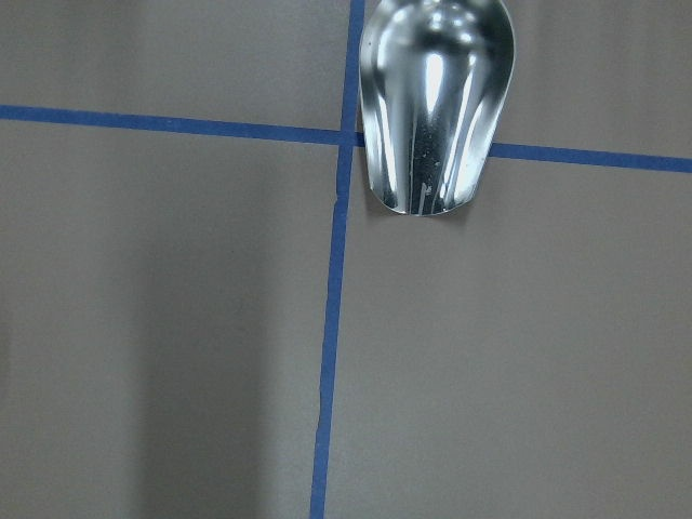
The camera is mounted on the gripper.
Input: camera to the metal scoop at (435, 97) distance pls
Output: 316 millimeters
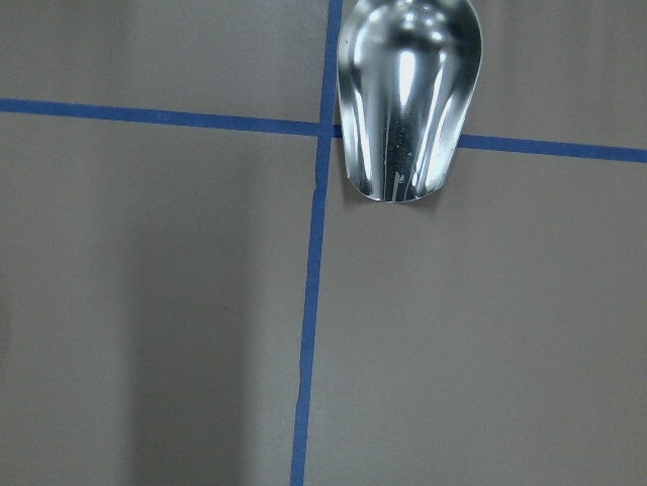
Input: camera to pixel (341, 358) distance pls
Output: 349 millimeters
